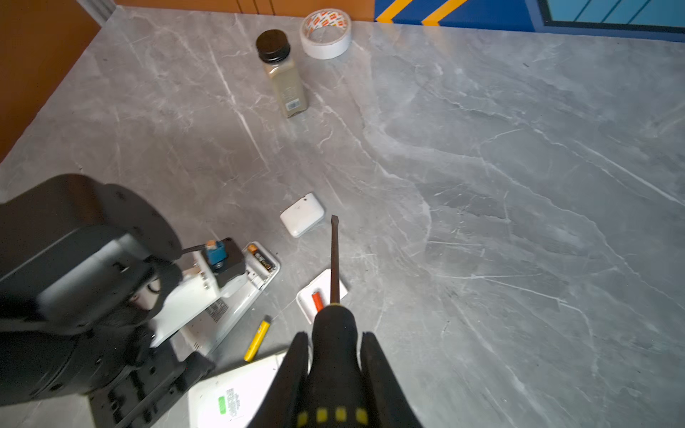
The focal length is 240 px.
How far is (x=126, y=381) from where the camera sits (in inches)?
7.35

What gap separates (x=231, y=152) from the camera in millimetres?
384

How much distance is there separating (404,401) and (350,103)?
1.282 ft

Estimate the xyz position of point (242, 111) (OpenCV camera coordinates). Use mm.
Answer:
(-157, -153, 410)

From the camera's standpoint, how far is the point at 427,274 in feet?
0.96

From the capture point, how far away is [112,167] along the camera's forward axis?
398 mm

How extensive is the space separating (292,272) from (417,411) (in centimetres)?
19.4

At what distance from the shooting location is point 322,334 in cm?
8.4

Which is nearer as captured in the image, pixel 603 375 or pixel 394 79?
pixel 603 375

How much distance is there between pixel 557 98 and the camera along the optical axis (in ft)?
1.17

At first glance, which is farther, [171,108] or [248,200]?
[171,108]

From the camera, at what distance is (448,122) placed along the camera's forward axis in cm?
36.3

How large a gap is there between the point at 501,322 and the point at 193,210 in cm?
42.0

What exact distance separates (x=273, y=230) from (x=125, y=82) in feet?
1.42

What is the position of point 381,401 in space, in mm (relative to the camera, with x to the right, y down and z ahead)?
(12, 47, 62)

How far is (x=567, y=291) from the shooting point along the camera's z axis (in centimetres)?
27.2

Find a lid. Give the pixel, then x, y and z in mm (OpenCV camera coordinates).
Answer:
(306, 298), at (-35, 105, 295)

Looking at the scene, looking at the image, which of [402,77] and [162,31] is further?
[162,31]
